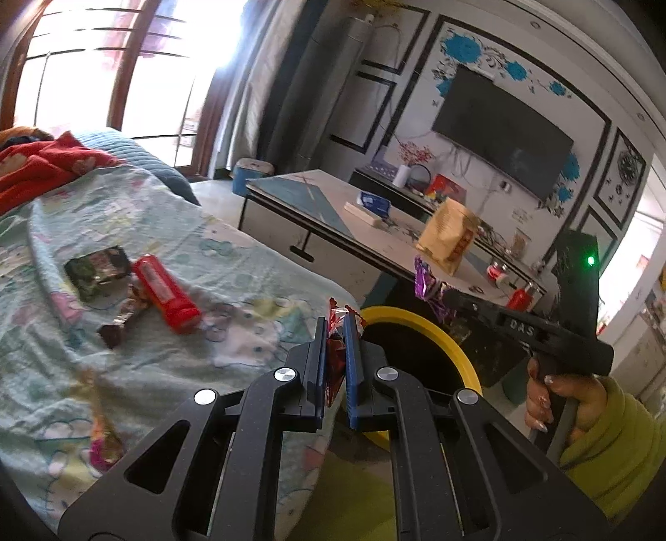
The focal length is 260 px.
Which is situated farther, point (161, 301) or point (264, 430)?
point (161, 301)

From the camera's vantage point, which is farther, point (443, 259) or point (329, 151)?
point (329, 151)

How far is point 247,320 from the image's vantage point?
241 millimetres

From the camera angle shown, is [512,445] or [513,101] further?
[513,101]

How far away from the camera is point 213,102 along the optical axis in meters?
1.533

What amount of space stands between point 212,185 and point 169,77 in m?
0.967

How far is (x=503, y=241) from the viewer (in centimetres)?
199.4

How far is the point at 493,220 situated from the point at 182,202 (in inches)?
94.65

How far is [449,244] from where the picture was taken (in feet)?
2.917

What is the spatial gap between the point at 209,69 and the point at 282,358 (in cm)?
208.5

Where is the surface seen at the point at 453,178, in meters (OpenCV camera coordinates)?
(1.088, -0.787, 2.056)

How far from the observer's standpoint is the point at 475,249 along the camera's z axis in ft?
5.814

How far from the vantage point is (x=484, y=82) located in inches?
60.27

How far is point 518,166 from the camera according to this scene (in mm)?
1683

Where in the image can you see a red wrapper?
(339, 320)

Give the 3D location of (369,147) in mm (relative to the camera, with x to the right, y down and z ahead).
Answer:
(352, -1145, 2293)

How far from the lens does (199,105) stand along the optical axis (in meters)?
1.493

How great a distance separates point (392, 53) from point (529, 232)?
2150mm
